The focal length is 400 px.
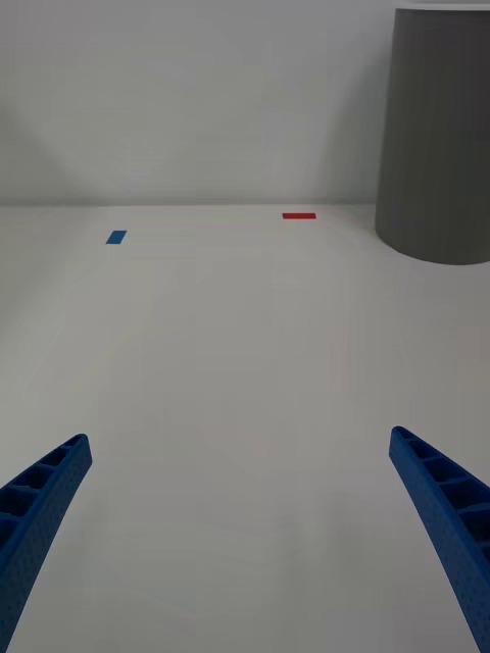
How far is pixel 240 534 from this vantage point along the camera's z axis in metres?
0.231

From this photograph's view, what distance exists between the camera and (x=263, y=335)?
36.7cm

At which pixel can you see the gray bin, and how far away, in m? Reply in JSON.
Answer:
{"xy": [439, 143], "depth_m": 0.380}

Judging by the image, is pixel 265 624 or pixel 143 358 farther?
pixel 143 358

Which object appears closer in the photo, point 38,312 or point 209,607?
point 209,607

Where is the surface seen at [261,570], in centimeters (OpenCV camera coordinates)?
(1.0, 13.1, 21.6)

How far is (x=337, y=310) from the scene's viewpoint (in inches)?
15.52

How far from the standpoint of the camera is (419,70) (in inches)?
14.18

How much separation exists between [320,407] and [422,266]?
0.246 metres

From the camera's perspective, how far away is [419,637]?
7.58 inches

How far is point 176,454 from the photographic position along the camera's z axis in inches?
10.67

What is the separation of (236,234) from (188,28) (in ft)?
0.790

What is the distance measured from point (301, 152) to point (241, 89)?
0.367 feet

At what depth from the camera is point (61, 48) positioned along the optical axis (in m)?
0.479

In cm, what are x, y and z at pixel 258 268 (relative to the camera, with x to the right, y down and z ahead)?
(1.7, -6.8, 45.7)

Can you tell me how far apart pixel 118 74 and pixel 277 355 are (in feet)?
1.359

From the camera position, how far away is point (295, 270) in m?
0.452

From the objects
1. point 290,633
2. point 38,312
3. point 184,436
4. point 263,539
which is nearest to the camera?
point 290,633
